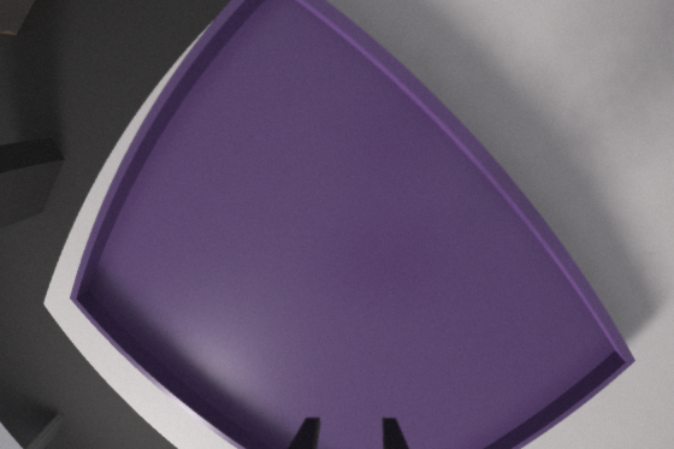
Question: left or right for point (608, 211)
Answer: Right.

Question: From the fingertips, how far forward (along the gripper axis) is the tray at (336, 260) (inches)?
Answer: 2.1 inches.

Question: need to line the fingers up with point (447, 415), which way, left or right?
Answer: Right.

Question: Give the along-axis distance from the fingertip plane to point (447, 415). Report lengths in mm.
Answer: 47 millimetres.

